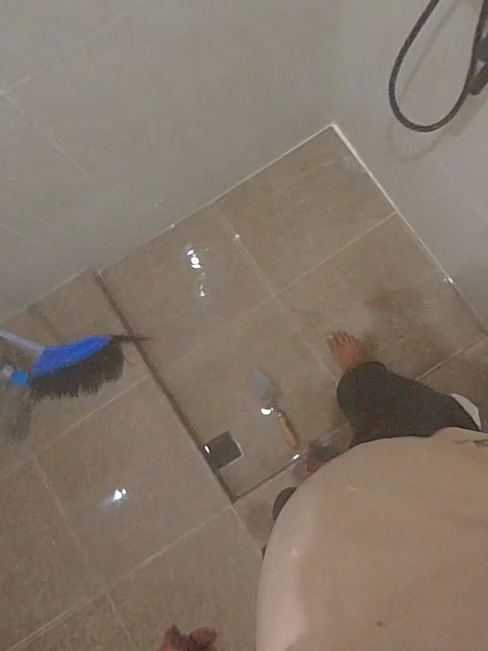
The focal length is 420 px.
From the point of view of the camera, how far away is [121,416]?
1.46 metres

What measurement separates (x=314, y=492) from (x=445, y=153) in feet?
3.26

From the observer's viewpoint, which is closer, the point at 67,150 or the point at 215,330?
the point at 67,150

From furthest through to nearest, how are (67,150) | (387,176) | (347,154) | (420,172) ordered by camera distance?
(347,154), (387,176), (420,172), (67,150)

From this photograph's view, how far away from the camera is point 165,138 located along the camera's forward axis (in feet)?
3.98

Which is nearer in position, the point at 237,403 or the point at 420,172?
the point at 420,172

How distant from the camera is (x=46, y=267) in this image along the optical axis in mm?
1411

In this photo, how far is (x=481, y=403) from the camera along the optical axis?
4.418 feet

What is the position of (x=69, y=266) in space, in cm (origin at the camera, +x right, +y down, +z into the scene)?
(-59.8, -20.2, 145.8)

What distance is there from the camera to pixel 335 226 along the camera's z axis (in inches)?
62.04

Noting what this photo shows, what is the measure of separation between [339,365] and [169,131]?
0.90 metres

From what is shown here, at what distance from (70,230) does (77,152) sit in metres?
0.33

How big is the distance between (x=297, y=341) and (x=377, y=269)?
0.37 metres

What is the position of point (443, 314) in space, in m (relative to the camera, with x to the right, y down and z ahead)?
(0.657, -0.036, 1.400)

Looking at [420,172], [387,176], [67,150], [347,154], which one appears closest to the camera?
[67,150]

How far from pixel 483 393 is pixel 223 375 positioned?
34.30 inches

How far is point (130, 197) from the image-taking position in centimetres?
135.2

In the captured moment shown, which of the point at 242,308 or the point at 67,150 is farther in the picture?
the point at 242,308

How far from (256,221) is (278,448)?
820mm

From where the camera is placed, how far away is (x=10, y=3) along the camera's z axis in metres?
0.74

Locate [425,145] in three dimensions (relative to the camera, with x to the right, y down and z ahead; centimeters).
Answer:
(47.3, -46.9, 110.9)

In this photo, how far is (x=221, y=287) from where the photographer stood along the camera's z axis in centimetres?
159.1

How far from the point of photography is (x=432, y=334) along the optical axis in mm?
1418
